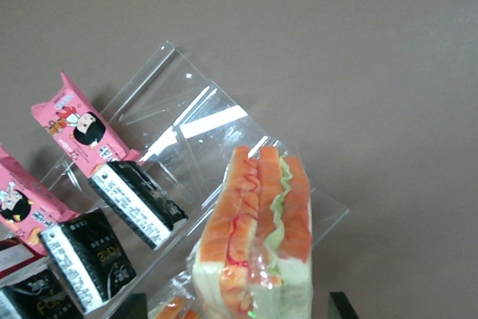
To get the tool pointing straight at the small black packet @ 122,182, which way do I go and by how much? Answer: 9.5 centimetres to the left, then 4.8 centimetres up
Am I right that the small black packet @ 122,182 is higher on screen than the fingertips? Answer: yes
